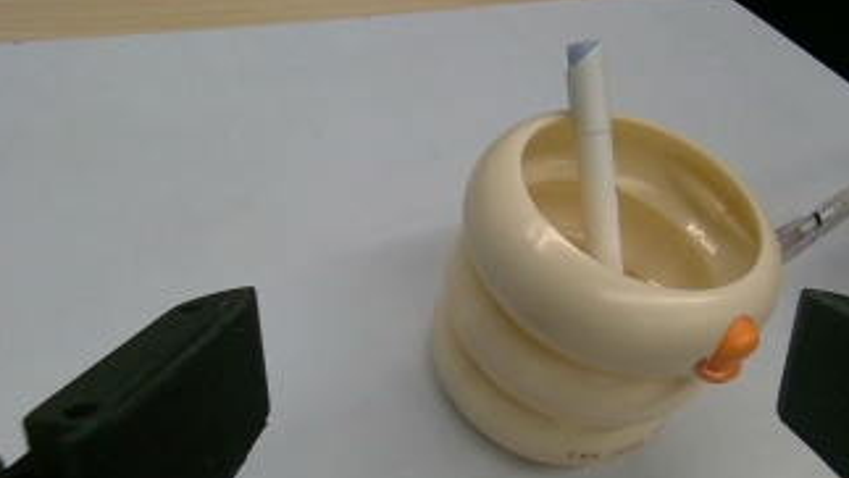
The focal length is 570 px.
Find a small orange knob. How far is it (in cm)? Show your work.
Position in the image: (716, 369)
Endpoints: (708, 380), (754, 326)
Apparent size = √((754 − 708)² + (380 − 326)²) = 71 px
Real size ≈ 1.9 cm
Depth = focal length × real size / apparent size = 570 × 1.9 / 71 = 15.3 cm
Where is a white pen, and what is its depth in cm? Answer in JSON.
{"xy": [805, 229], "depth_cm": 33.9}
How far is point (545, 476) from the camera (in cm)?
21.7
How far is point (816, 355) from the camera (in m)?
0.090
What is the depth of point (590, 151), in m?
0.186
